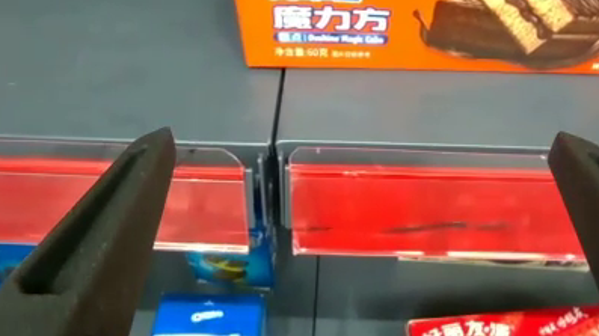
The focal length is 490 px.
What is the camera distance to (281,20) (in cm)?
21.2

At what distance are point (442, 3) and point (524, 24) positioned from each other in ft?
0.12

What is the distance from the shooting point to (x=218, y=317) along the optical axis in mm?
453

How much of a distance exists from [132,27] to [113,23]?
0.037ft

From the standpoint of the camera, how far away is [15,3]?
0.901 ft

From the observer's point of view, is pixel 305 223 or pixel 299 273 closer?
pixel 305 223

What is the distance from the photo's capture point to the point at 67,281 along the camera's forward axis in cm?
8.0

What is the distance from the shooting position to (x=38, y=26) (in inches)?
10.27

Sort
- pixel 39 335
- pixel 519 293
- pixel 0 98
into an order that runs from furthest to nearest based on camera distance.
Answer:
1. pixel 519 293
2. pixel 0 98
3. pixel 39 335

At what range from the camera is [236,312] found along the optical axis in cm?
45.5

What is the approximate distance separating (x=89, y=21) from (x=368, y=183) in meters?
0.17

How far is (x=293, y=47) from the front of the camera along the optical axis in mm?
221

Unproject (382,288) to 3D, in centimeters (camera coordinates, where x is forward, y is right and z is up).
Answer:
(58.5, 10.0, -14.4)

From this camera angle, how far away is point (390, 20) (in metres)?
0.21

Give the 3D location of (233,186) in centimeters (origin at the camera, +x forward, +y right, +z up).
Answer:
(20.5, -2.7, -0.7)

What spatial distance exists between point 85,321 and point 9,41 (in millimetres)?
228

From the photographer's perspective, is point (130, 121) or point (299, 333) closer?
point (130, 121)

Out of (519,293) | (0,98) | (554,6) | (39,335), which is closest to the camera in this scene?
(39,335)

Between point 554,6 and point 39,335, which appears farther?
point 554,6

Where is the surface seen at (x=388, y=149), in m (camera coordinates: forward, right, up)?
(0.198, 0.036, 0.007)

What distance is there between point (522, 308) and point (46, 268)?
0.57 metres

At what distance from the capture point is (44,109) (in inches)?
8.86

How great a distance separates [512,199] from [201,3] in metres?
0.18
